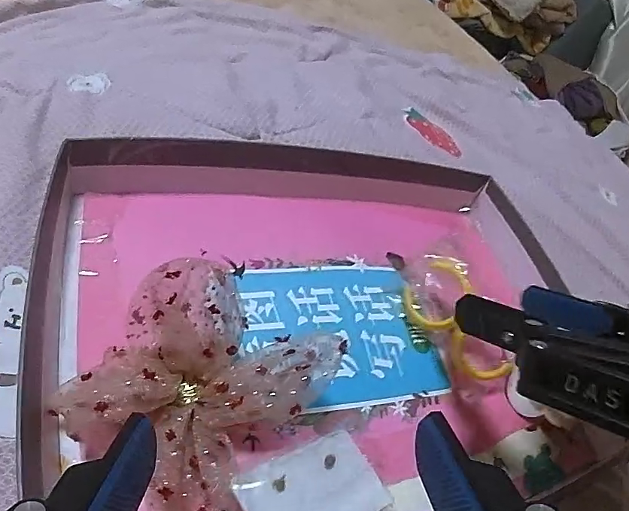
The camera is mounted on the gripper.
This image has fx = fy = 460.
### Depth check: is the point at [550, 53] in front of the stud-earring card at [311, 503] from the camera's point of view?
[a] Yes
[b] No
[b]

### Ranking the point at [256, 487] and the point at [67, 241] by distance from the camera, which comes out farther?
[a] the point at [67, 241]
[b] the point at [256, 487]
[a]

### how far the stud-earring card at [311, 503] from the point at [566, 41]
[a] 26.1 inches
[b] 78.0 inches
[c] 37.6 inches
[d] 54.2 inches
[b]

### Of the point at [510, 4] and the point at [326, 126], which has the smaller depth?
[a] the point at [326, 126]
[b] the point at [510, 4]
[a]

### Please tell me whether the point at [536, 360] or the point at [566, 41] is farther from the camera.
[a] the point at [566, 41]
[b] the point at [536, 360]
[a]

